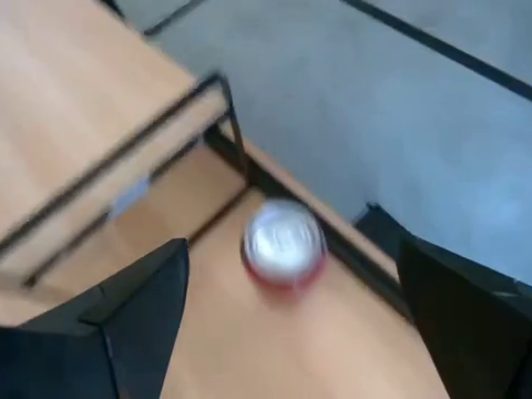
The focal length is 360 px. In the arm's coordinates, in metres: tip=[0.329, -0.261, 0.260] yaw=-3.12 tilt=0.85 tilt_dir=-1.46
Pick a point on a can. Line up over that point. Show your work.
Can: pixel (283, 238)
Where the gripper would land: (295, 347)
Offset right in the image ≈ -0.007 m
Offset up in the image ≈ 0.060 m
Image right, in the arm's axes = (cos(yaw), sin(yaw)) = (cos(-3.12), sin(-3.12)) = (-1.000, -0.022)
Image up, in the arm's axes = (-sin(yaw), cos(yaw)) = (0.022, -1.000)
Move = offset right · image right + offset up · image up = -0.007 · (-1.000, -0.022) + 0.060 · (0.022, -1.000) = (0.008, -0.060) m
Target = tip + move = (0.329, -0.261) + (0.008, -0.060) = (0.337, -0.321) m
Length of the move = √(0.008² + (-0.060)²) = 0.061 m
Lined up to begin with (within 0.02 m)? 0.061 ≥ 0.02, so no
